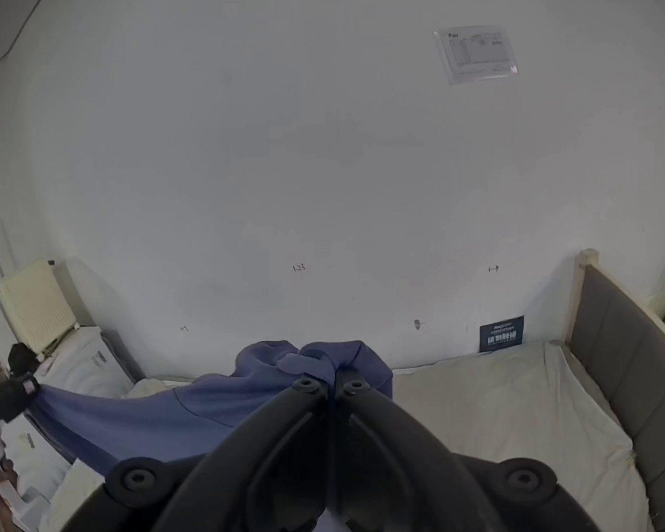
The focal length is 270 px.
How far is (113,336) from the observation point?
4.262 feet

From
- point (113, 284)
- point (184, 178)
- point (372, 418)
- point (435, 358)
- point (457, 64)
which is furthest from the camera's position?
point (113, 284)

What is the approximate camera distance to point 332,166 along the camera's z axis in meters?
0.723

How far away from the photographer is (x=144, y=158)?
2.596 feet

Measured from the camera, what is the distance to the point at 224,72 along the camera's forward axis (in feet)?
2.088

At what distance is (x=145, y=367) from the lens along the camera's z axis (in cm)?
134.9

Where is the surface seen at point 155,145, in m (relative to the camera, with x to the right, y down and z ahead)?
(-0.622, -0.414, 0.764)

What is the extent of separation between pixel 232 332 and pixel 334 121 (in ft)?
2.849

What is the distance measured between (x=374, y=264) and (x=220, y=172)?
1.837 ft

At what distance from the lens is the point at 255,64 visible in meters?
0.619

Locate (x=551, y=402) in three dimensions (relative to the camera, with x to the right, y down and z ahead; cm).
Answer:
(63.2, 40.6, 56.3)

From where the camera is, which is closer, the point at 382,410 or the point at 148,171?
the point at 382,410

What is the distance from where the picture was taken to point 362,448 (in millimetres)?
73

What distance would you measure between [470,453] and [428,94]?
0.952m

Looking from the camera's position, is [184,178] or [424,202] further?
[184,178]

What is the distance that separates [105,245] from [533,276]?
177.3 cm

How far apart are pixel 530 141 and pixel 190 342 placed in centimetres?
151.8

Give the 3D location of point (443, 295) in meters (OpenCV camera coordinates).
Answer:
(0.357, 0.097, 0.834)

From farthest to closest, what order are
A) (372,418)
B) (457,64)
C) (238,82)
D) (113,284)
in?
(113,284) → (238,82) → (457,64) → (372,418)

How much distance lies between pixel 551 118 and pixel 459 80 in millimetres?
308

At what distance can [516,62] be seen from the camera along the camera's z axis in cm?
50.1

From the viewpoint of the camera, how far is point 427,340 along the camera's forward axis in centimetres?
91.4
